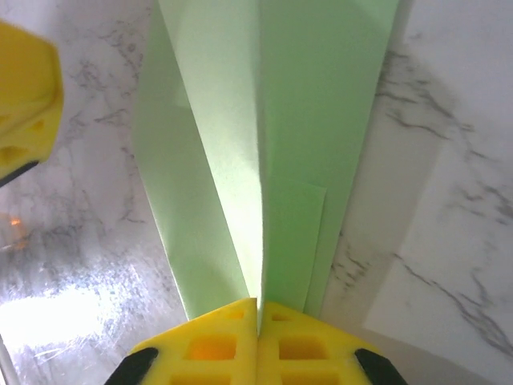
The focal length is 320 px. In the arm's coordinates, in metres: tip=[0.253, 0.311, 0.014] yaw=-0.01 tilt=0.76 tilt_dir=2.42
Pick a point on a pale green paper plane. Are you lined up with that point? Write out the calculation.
Pale green paper plane: at (268, 121)
Where the gripper would land if it went straight down: (265, 313)
Error right in the picture ≈ 0.004 m
Error up in the picture ≈ 0.058 m
Picture right, in the arm's axes = (cos(yaw), sin(yaw)) = (cos(-0.01), sin(-0.01)) = (1.000, -0.010)
Picture up, in the arm's axes = (-sin(yaw), cos(yaw)) = (0.010, 1.000)
Move = error right · picture right + error up · picture up = 0.004 · (1.000, -0.010) + 0.058 · (0.010, 1.000) = (0.005, 0.058) m
New position = tip + move = (0.253, 0.311) + (0.005, 0.058) = (0.258, 0.369) m
Length of the move = √(0.005² + 0.058²) = 0.058 m
Lined up (within 0.02 m)? 0.058 ≥ 0.02, so no
